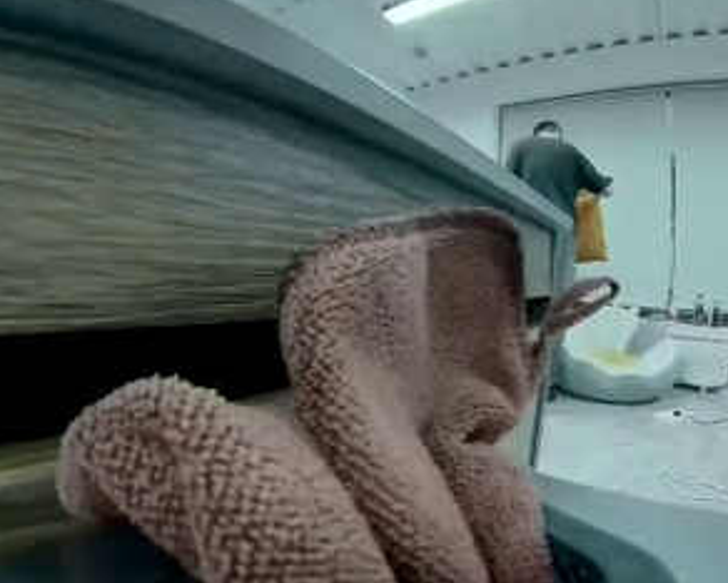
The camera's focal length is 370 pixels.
(1) From this vantage point, how far off is point (681, 364)?
Options: 1.26 m | 1.97 m
Solution: 1.97 m
(2) From this vantage point, how far off is point (637, 95)?
Options: 1.68 m | 4.54 m | 2.76 m
Solution: 2.76 m
(3) From this vantage point, how far off is point (547, 83)?
Options: 9.29 m | 5.49 m | 3.24 m
Solution: 3.24 m
(4) From this vantage point, how far off is point (694, 262)?
Options: 1.81 m | 3.55 m | 2.53 m
Solution: 2.53 m
(5) From this vantage point, how far off is point (437, 160)?
Options: 0.09 m | 0.21 m | 0.14 m | 0.32 m
Solution: 0.14 m
(6) From this vantage point, how far off is point (559, 13)?
Options: 2.43 m | 4.79 m | 1.23 m
Solution: 2.43 m
(7) Tell me the distance from the camera to point (681, 285).
Options: 1.49 m | 2.61 m | 4.55 m | 7.96 m
Solution: 2.61 m
